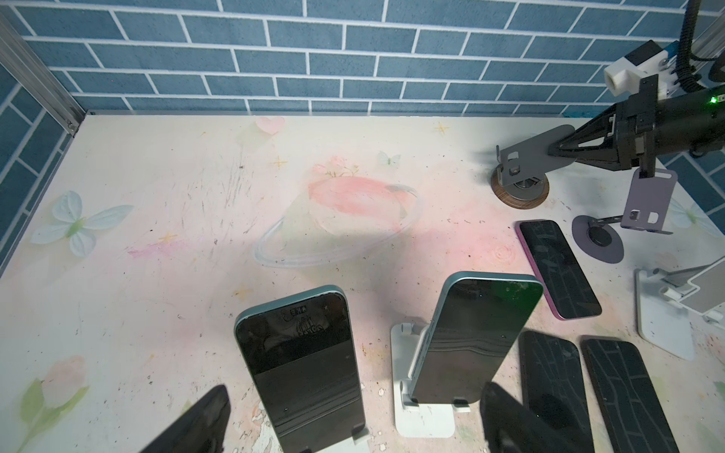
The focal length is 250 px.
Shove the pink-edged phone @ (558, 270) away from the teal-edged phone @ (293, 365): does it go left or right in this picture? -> right
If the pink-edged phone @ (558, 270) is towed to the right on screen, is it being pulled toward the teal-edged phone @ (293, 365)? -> no
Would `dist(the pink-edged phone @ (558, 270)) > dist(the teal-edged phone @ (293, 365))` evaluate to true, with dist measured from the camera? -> yes
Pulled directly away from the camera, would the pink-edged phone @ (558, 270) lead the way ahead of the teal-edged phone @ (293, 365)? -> yes
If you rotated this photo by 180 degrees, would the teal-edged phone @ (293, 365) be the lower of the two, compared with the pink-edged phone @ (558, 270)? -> no
